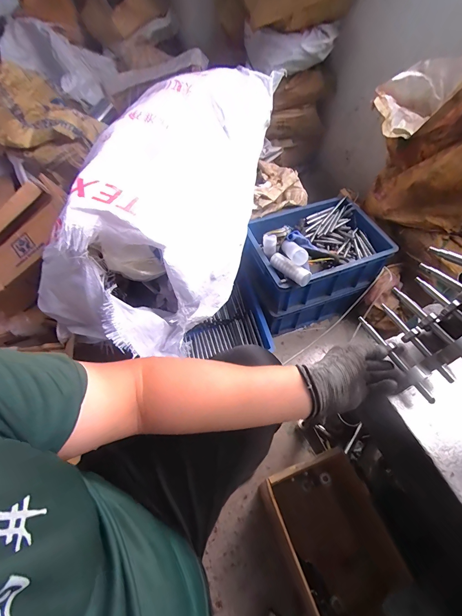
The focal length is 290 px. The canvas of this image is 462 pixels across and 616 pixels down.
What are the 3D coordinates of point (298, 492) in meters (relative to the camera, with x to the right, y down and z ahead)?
(0.180, 0.488, 0.746)

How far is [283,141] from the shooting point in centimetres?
154.5

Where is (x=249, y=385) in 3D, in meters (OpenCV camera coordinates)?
(0.025, 0.102, 0.374)

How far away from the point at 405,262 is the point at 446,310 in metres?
0.591

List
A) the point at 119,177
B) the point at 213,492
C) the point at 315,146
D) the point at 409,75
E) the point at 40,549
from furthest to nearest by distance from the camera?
the point at 315,146 → the point at 409,75 → the point at 119,177 → the point at 213,492 → the point at 40,549

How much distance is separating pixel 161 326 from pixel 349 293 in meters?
0.654

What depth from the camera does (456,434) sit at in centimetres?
42.4

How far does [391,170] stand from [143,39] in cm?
134.3

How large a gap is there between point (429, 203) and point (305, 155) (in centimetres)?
88.4

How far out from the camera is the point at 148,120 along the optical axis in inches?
28.96

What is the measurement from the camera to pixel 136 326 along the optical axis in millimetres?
680

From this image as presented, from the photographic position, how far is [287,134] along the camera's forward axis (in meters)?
1.503

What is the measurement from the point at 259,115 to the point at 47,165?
83.9 centimetres

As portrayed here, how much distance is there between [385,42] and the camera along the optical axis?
1.113 meters

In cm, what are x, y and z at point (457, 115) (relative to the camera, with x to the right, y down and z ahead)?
(60.5, -51.1, 77.3)

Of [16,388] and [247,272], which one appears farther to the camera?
[247,272]

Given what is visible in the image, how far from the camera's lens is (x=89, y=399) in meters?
0.314

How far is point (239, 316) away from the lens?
1.021 m

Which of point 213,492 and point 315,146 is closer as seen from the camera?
point 213,492

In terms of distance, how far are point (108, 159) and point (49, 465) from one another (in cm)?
58.9

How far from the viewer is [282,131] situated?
4.859 feet

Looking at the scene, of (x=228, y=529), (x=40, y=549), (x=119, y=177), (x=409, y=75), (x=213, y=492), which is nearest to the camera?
(x=40, y=549)

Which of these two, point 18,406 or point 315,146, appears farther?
point 315,146
